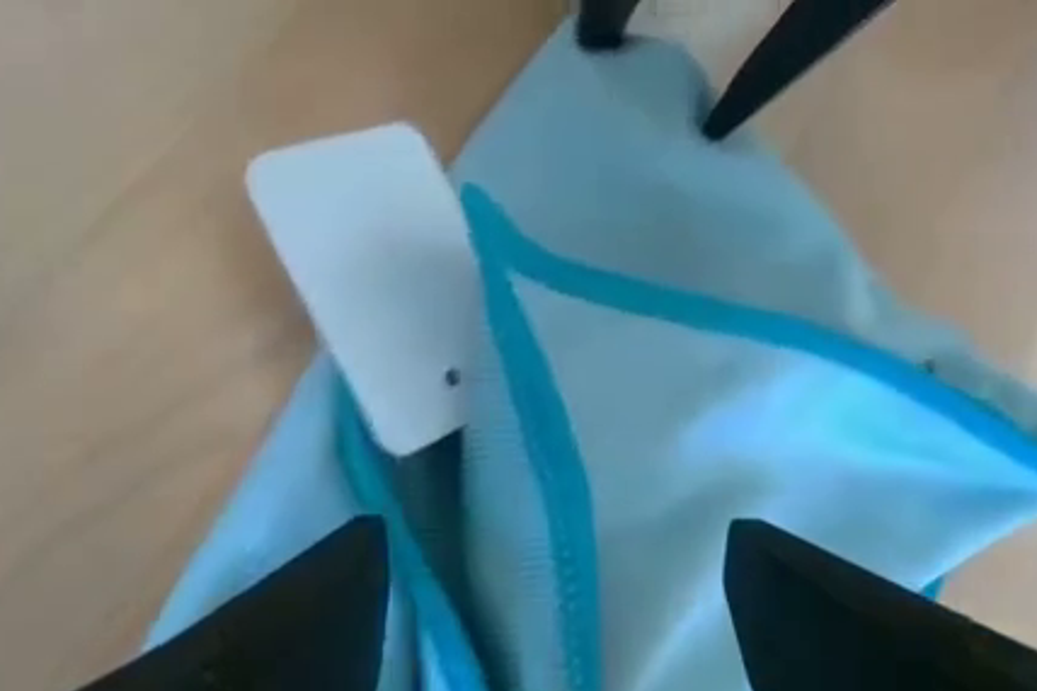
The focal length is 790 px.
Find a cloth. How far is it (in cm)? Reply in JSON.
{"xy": [708, 379], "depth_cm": 15.4}
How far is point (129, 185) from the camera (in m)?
0.12
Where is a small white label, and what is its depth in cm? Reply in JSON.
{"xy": [354, 197], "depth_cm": 12.7}
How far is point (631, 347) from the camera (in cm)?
14.9
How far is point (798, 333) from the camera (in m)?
0.16
